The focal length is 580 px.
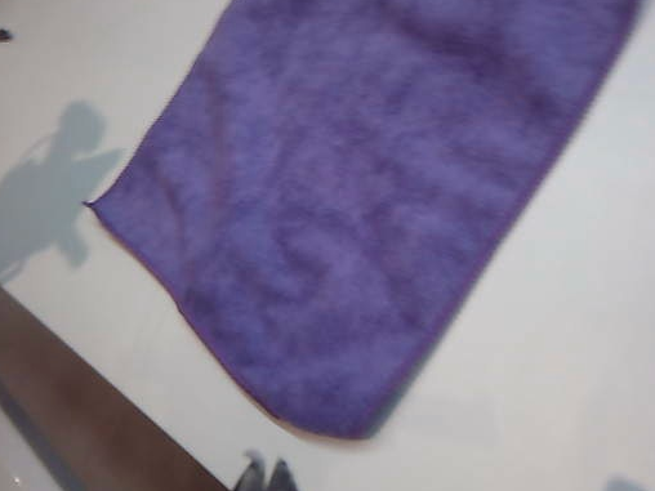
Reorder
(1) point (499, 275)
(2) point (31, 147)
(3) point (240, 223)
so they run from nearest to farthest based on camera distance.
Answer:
(1) point (499, 275)
(3) point (240, 223)
(2) point (31, 147)

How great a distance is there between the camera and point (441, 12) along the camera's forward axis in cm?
34.3

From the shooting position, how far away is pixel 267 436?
304 millimetres

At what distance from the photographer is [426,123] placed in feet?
1.06

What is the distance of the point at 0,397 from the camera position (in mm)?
462

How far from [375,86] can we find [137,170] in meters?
0.20

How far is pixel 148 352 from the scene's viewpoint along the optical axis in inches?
14.76

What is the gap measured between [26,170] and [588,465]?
528 mm

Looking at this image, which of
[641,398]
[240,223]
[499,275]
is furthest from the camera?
[240,223]

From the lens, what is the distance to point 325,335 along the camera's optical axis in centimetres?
30.6

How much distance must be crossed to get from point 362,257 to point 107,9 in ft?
1.43

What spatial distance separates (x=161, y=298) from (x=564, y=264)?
0.822 ft

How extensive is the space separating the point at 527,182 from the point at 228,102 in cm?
21.8

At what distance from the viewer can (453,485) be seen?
0.809 feet

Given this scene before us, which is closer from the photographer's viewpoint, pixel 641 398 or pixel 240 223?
pixel 641 398

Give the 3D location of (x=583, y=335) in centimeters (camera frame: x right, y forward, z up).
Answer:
(10.4, 24.1, -3.7)

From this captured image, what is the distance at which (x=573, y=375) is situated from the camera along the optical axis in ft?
0.78

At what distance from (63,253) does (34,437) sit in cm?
13.9

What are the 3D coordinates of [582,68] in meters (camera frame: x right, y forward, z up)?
(0.121, 0.280, 0.084)

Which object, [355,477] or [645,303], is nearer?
[645,303]

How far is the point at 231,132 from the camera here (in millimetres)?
391

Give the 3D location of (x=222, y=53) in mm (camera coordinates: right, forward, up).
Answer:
(-79, 439, 144)

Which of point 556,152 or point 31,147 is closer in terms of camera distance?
point 556,152
